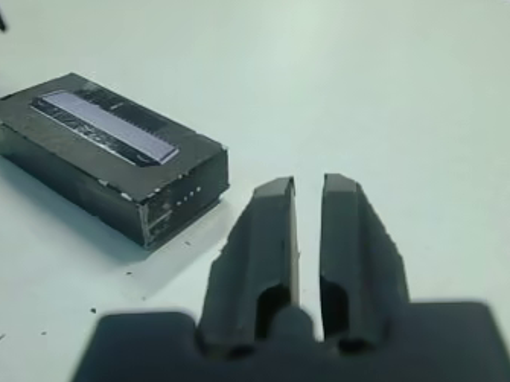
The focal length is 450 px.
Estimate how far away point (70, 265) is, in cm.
18.7
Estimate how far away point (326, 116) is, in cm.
30.5
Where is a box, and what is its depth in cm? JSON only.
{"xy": [130, 165], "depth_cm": 20.0}
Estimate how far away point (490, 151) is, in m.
0.300
